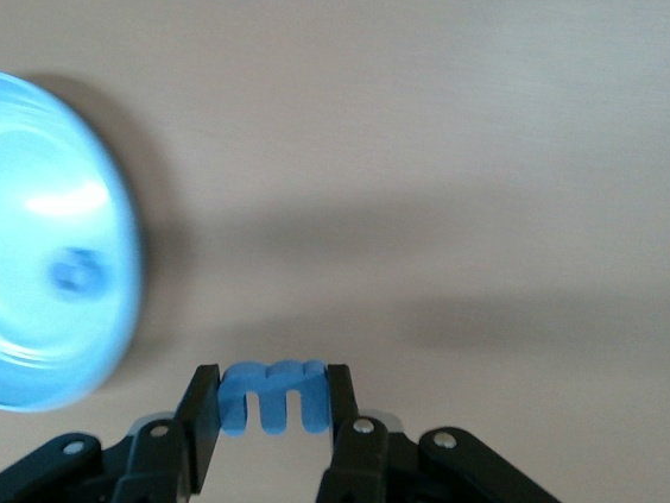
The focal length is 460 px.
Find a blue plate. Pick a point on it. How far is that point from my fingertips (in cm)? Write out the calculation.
Where the fingertips would meet: at (273, 387), depth ~ 16.4 cm
Blue plate: at (32, 247), depth ~ 28.1 cm
Forward = object depth - fingertip depth = 28.1 - 16.4 = 11.7 cm
Right of the fingertips ~ -15.6 cm
Down from the fingertips ~ -4.2 cm
Distance = sqrt(forward**2 + right**2 + down**2) = sqrt(11.7**2 + (-15.6)**2 + (-4.2)**2) = 19.9 cm
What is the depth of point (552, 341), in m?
0.211
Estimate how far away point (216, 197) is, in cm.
24.2
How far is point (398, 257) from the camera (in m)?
0.221
